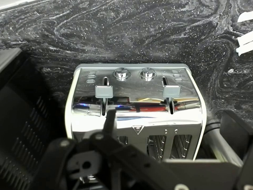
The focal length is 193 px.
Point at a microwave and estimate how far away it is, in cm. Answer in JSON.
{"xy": [12, 110], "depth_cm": 34.6}
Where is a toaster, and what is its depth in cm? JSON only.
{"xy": [137, 120], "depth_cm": 33.3}
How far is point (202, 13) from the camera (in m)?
0.40
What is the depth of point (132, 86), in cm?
38.0
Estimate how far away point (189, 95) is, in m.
0.37
